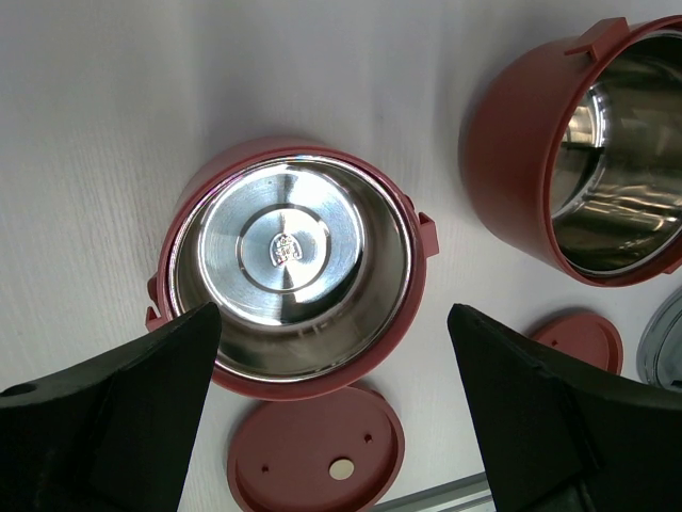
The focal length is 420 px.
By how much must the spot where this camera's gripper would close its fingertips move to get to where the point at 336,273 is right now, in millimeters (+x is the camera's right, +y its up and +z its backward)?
(-3, 10, -140)

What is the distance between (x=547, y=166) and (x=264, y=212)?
0.162 meters

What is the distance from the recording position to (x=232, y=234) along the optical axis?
0.862 feet

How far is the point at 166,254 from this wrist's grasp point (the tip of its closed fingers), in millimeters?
100

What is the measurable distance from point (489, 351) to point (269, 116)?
0.634 ft

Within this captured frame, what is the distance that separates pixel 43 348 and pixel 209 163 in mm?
156

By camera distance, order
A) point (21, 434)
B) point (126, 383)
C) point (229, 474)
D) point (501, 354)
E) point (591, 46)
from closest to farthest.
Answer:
point (21, 434) < point (126, 383) < point (501, 354) < point (591, 46) < point (229, 474)

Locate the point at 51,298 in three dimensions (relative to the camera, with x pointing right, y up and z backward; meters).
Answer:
(-0.175, -0.023, -0.247)

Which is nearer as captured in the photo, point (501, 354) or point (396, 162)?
point (501, 354)

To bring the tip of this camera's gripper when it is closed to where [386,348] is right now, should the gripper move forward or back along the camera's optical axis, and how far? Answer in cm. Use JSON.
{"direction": "forward", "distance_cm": 10.1}

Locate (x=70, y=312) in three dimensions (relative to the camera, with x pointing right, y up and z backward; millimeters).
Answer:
(-167, -32, -253)

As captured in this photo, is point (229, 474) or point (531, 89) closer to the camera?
point (531, 89)

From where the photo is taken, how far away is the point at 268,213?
10.33 inches

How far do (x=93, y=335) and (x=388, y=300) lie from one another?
0.189 metres

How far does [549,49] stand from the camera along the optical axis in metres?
0.231

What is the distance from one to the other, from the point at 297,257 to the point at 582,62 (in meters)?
0.191

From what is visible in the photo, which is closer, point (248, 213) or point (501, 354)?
point (501, 354)

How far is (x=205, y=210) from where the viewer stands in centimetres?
24.9

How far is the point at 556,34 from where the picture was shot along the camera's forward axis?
11.11 inches

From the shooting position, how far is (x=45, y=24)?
20.3 centimetres

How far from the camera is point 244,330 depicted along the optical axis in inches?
10.74

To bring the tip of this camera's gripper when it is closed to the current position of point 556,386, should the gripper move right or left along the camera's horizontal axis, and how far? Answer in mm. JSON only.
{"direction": "right", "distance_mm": 43}

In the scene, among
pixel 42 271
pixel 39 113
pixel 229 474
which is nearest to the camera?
pixel 39 113

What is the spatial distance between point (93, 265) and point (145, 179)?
0.061 metres

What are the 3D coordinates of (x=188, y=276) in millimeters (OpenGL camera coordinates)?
(-91, -10, -245)

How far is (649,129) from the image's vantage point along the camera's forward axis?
0.865 feet

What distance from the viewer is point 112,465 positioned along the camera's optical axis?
0.079m
